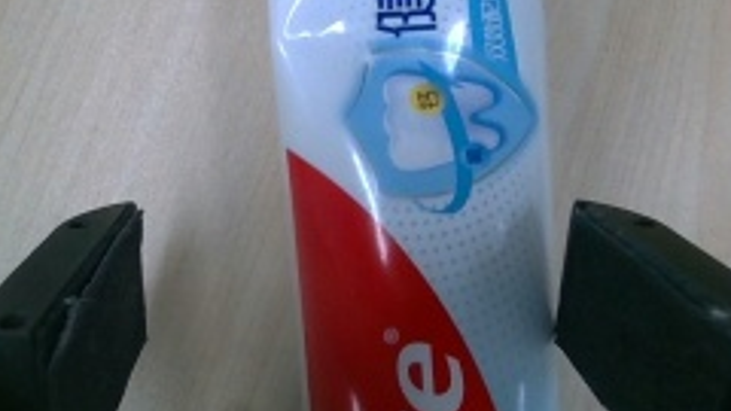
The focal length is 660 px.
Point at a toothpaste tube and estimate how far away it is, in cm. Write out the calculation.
Position in the image: (409, 44)
Opposite edges: (292, 209), (545, 197)
Size in pixels = √((545 − 292)² + (209 − 197)²) = 253 px
Actual size ≈ 4.1 cm
Depth = focal length × actual size ÷ size in pixels = 660 × 4.1 ÷ 253 = 10.7 cm
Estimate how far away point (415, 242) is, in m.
0.103
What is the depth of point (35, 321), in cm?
6.6
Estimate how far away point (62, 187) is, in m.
0.127
